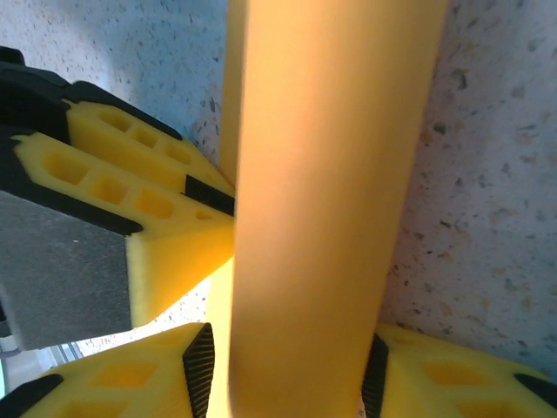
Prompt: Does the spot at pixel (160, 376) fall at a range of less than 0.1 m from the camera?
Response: yes

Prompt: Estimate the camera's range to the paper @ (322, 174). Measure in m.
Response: 0.063

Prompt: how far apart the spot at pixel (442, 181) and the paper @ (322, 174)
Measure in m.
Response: 0.033

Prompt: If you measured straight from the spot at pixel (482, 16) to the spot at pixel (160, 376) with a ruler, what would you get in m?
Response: 0.094

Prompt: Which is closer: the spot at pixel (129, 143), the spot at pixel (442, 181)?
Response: spot at pixel (442, 181)

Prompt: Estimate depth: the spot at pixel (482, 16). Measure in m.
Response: 0.068

